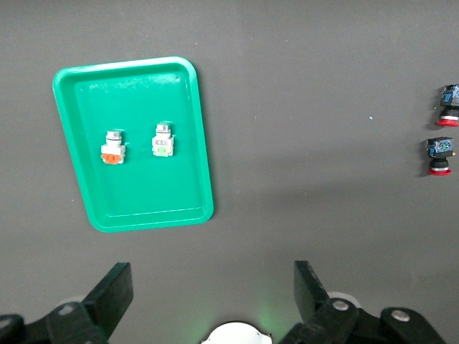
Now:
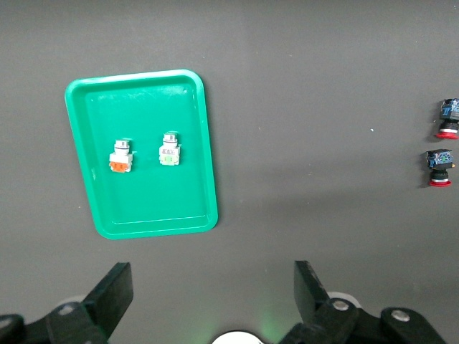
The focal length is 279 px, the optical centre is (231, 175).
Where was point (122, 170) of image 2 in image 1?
[115, 162]
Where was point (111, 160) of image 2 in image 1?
[103, 152]
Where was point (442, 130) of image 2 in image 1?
[443, 117]
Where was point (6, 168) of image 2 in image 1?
out of view
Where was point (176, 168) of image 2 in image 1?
[170, 159]
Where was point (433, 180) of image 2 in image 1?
[433, 168]
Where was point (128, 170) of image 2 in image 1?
[121, 161]
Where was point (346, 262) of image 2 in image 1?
[343, 253]
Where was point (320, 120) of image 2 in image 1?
[317, 108]
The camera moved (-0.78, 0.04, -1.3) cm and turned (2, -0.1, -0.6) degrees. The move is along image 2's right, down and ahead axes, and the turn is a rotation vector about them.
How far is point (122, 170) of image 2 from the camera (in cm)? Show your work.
In image 1: (115, 162)
Lens distortion: small
Without the rotation = (115, 162) rotated by (-2, 0.1, 0.6) degrees = (116, 171)
Disparity in x = 116 - 122 = -6 px, too small to triangulate
Estimated depth ~ 56.1 cm
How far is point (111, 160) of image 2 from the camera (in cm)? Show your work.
In image 1: (103, 152)
Lens distortion: small
Without the rotation = (103, 152) rotated by (-2, 0.1, 0.6) degrees = (104, 160)
Disparity in x = 104 - 111 = -7 px, too small to triangulate
Estimated depth ~ 55.5 cm
